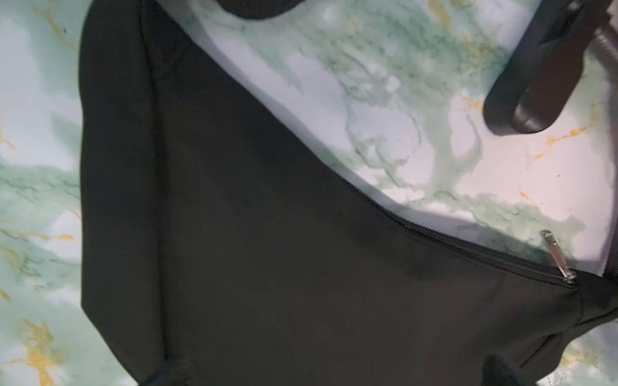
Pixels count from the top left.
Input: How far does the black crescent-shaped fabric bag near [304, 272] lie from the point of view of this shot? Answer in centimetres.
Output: 16.7 centimetres.
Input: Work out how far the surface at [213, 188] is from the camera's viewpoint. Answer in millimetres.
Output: 154 millimetres.
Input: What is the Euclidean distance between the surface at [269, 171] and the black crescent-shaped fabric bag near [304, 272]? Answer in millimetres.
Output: 56 millimetres.
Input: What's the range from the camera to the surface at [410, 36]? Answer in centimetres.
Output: 15.8 centimetres.
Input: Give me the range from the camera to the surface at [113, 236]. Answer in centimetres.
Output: 15.0 centimetres.
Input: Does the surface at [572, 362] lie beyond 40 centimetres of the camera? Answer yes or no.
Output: No.
